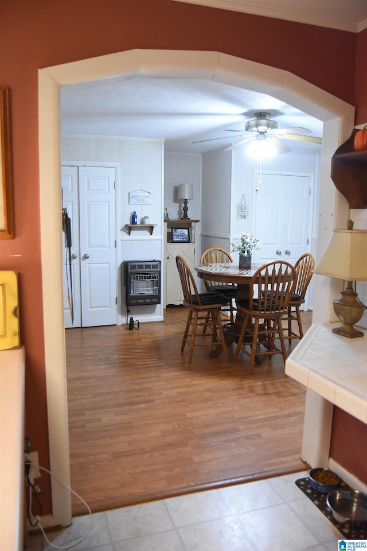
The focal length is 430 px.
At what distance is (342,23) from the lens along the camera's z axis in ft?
7.22

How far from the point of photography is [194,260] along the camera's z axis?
269 inches

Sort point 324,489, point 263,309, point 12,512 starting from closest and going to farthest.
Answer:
1. point 12,512
2. point 324,489
3. point 263,309

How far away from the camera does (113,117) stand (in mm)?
4262

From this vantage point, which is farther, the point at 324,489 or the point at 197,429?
the point at 197,429

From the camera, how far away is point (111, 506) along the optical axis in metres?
2.18

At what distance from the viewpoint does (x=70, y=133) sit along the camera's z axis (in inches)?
204

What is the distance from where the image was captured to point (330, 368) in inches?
68.0

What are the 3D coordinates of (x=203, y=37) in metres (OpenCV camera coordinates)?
(0.09, -1.09, 1.98)

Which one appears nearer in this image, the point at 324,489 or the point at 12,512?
the point at 12,512

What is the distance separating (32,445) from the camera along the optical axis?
1.96m

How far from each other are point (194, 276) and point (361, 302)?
16.4 feet

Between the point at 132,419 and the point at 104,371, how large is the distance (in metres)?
1.02

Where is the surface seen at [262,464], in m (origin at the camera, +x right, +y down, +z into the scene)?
(0.47, 1.11, 2.54)

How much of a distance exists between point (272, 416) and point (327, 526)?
113 cm

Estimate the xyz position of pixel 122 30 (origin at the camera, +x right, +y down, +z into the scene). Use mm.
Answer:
(-263, -1053, 1860)

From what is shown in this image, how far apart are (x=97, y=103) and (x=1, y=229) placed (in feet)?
7.52

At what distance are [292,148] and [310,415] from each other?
4459mm

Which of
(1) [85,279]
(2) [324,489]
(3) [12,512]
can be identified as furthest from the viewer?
(1) [85,279]

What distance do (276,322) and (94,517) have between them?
109 inches

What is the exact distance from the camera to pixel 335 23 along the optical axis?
7.20 feet

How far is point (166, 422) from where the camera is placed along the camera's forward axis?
3.05m

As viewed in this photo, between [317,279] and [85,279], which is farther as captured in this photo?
[85,279]
